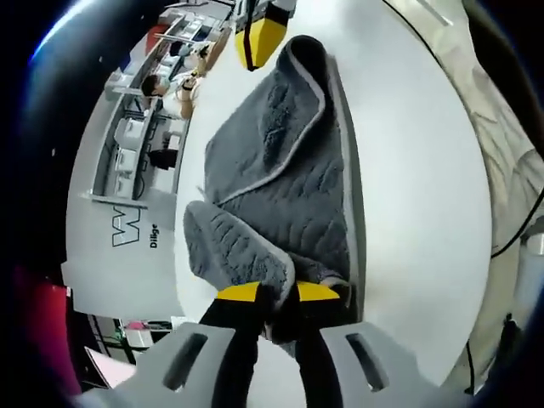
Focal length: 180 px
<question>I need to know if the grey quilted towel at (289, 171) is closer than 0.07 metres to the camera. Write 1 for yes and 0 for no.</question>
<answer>0</answer>
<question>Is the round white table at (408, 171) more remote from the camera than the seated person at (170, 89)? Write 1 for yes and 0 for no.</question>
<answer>0</answer>
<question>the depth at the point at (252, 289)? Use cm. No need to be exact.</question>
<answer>10 centimetres</answer>
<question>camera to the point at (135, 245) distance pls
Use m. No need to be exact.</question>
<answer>2.09 metres</answer>
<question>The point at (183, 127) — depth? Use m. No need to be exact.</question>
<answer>2.28 metres</answer>
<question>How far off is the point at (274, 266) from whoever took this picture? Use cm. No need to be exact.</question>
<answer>13 centimetres</answer>
